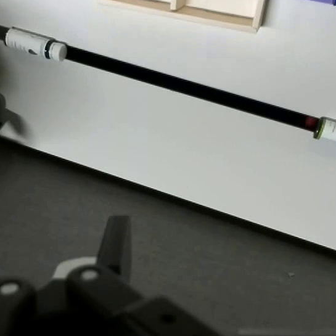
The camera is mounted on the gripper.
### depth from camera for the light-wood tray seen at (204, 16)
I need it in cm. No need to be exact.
49 centimeters.

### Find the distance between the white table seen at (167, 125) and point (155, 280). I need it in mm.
197 millimeters.

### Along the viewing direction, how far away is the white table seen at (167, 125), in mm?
590 millimeters.

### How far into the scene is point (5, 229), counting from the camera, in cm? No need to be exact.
58 centimeters.

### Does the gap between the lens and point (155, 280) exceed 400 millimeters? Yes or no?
Yes.

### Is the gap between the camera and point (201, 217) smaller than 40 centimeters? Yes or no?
No.

